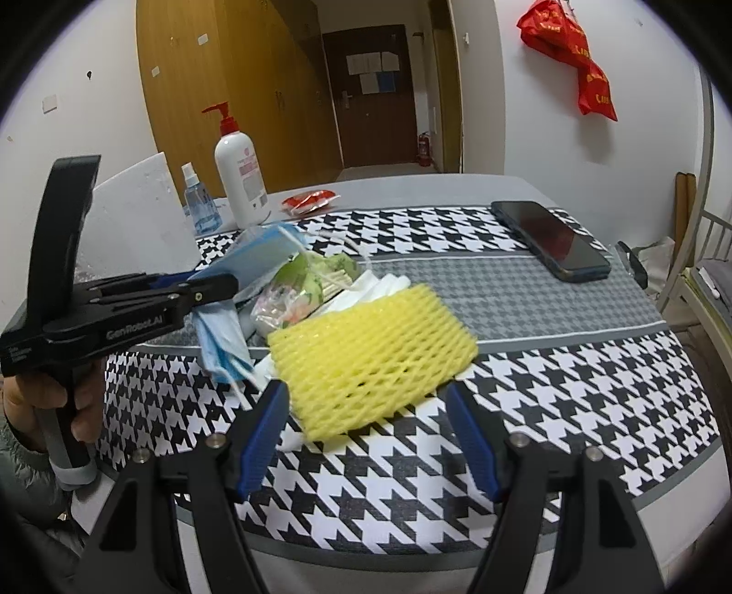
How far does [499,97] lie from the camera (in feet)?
2.86

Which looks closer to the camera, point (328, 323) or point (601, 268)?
point (328, 323)

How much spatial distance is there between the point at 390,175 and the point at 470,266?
321.0 cm

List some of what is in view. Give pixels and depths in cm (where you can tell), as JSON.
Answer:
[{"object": "yellow foam net", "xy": [370, 352]}, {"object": "dark phone", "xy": [553, 240], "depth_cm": 23.6}]

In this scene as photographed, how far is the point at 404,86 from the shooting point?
2.67 meters

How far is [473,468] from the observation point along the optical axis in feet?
0.26

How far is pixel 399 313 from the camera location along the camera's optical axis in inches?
6.75

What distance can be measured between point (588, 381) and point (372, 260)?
209 mm

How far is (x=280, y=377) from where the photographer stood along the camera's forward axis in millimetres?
145

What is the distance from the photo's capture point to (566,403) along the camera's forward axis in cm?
12.8

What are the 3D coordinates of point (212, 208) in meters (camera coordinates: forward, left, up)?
(0.401, 0.262, 0.174)

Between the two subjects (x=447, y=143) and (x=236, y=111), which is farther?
(x=447, y=143)

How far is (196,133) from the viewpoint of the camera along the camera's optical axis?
1.07 meters

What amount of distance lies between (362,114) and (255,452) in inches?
153.56

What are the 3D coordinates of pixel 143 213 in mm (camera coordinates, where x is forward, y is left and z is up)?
(219, 242, 107)

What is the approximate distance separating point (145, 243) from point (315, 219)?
0.720ft

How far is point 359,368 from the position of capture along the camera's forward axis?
0.476 ft

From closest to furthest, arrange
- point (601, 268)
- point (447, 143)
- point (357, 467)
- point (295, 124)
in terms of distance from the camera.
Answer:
point (357, 467)
point (601, 268)
point (295, 124)
point (447, 143)
